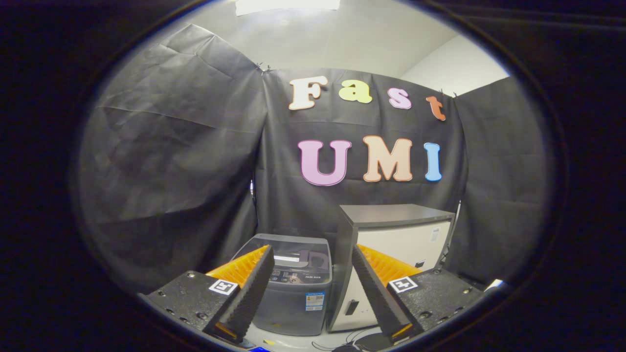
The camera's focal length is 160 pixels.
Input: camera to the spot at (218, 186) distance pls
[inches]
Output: approx. 22.3 inches
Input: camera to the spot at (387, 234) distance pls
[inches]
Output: approx. 14.8 inches
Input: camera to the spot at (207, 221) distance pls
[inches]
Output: approx. 20.0 inches
